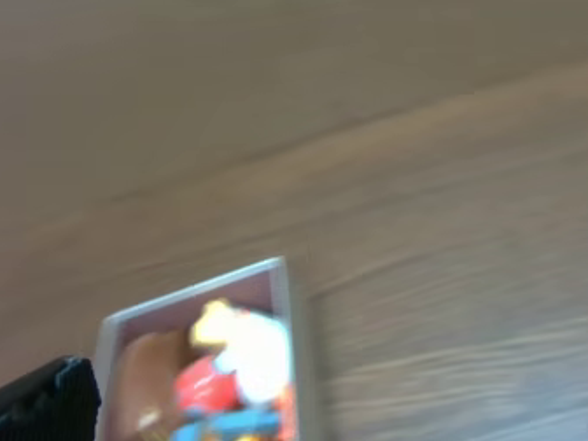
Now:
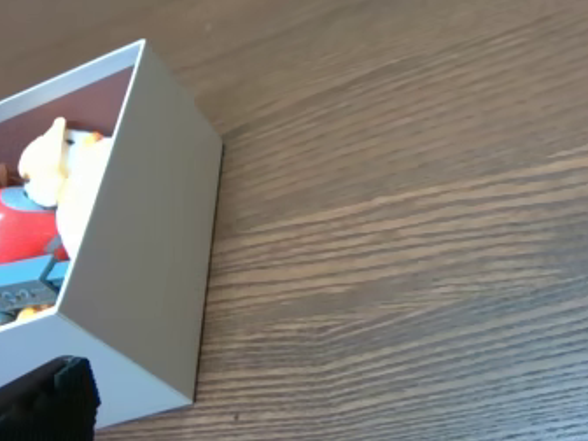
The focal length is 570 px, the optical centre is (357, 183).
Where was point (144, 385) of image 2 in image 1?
out of view
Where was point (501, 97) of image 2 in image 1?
[488, 287]
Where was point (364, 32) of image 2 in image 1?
[394, 223]
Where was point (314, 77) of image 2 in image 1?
[365, 257]
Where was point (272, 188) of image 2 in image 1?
[353, 342]
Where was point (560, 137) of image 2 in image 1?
[523, 320]
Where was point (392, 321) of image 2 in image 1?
[442, 432]
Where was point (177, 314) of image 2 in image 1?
[320, 432]
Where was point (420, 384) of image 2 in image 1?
out of view
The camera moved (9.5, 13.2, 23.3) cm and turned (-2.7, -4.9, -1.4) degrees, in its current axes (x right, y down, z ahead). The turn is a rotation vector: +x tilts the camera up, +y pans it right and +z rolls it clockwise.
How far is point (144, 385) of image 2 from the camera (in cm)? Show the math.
Same point in image 1: out of view, so can't triangulate
Depth by eye ≈ 25.2 cm
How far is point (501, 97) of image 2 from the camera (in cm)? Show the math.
Same point in image 1: (488, 287)
Lens distortion: small
Without the rotation = (488, 287) rotated by (2.7, 4.9, 1.4) degrees = (537, 265)
Parallax in y = 265 - 97 = 168 px
Pixels from centre = 265 - 183 = 82 px
Depth = (focal length * move down - pixels from centre * move ahead) / parallax = (570 * 13.2 - 82 * 23.3) / 168 = (7524 - 1910.6) / 168 = 5613.4 / 168 = 33.4 cm
